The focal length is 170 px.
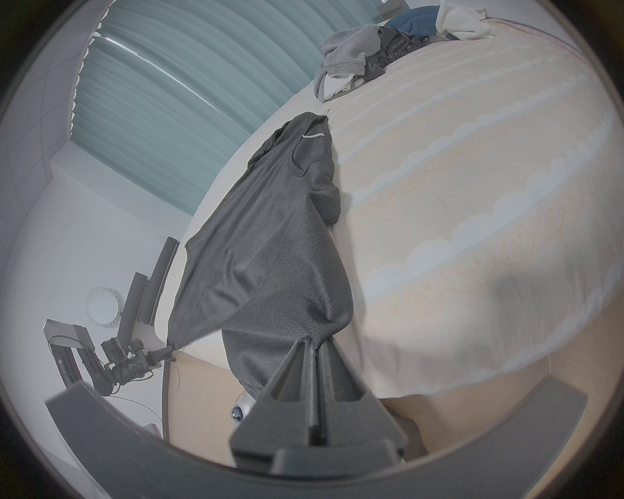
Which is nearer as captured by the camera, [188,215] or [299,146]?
[299,146]

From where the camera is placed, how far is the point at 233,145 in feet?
5.212

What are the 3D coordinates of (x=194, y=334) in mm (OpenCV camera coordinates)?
(-214, 155, 249)

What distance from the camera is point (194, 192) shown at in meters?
2.086

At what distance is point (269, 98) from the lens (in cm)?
119.3

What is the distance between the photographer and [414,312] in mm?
77

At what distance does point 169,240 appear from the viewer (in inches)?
74.71

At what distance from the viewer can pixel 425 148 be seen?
0.109 m

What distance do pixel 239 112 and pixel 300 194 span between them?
1.808 m

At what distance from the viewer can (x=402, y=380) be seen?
0.069 metres

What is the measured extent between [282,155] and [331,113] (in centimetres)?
12.6

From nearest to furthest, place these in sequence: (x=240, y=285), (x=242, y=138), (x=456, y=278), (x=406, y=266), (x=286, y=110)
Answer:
1. (x=456, y=278)
2. (x=406, y=266)
3. (x=240, y=285)
4. (x=286, y=110)
5. (x=242, y=138)

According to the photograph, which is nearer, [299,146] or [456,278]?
[456,278]

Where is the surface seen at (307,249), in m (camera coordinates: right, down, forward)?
(-0.003, 0.000, 0.115)

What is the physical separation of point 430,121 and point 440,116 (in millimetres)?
13

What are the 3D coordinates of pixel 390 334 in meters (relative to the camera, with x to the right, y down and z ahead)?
(0.043, 0.047, 0.081)

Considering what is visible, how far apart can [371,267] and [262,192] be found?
222mm

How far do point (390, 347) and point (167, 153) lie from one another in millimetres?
2605

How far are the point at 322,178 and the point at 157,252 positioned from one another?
269.7cm

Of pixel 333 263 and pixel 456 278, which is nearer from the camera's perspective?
pixel 456 278

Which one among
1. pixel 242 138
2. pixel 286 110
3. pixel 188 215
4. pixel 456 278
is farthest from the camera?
pixel 188 215

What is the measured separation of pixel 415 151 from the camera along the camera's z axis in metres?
0.116

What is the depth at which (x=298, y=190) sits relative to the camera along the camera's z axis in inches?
7.33
